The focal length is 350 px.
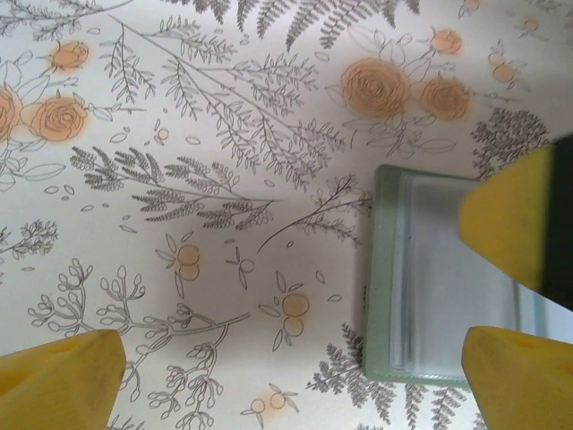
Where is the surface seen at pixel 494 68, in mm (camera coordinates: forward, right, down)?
(208, 124, -89)

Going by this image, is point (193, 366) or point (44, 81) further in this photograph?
point (44, 81)

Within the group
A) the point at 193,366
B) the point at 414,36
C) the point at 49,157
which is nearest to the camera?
the point at 193,366

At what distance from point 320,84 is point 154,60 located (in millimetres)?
96

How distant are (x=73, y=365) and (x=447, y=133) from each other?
0.651ft

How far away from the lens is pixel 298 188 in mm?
184

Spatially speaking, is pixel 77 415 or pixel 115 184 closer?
pixel 77 415

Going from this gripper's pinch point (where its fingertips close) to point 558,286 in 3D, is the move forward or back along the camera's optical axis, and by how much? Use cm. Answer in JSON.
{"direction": "back", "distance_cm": 1.7}

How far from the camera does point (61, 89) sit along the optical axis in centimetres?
19.1

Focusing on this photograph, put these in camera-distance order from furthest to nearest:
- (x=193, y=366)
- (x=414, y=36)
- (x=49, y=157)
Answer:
(x=414, y=36), (x=49, y=157), (x=193, y=366)

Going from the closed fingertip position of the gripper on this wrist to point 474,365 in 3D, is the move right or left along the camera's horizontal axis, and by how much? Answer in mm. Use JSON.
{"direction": "right", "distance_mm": 46}

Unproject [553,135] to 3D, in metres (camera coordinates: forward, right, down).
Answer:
(0.199, 0.152, -0.046)

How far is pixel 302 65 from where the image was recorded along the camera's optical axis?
0.202m

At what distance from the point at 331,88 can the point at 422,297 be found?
124 millimetres

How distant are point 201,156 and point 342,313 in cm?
10.8

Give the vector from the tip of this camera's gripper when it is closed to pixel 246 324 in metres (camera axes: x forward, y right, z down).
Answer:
(0.072, -0.022, 0.018)

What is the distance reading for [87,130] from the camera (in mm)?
186

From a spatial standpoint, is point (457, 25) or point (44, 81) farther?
point (457, 25)

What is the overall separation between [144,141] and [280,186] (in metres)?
0.077

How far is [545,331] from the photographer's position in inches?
6.56

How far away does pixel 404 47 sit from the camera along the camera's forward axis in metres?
0.208

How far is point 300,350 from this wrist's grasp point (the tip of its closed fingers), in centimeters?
7.7

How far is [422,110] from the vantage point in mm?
198

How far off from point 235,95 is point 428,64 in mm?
116

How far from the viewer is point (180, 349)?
16.2 centimetres

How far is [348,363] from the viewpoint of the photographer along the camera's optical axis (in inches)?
6.46

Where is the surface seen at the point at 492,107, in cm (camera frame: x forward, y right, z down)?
(20.1, 11.8, -6.3)
